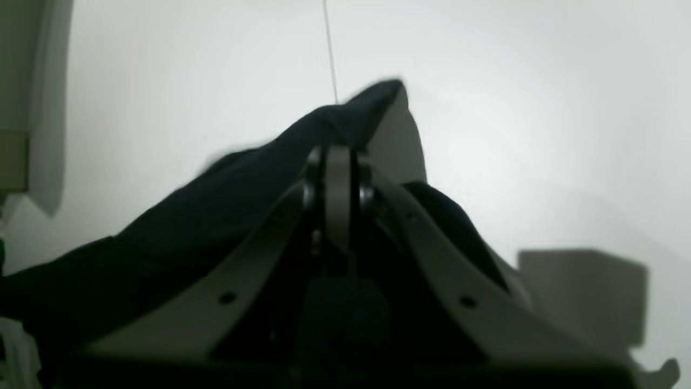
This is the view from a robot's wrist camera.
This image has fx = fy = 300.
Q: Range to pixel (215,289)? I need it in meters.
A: Around 0.061 m
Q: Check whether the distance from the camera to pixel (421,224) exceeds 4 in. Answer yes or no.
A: No
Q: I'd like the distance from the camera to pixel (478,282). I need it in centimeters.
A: Around 6.2 cm
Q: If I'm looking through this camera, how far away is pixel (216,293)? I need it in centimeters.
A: Around 6.0 cm
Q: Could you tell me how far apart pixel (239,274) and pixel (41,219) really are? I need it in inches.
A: Around 21.6 in
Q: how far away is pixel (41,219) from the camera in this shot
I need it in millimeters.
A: Around 421 mm
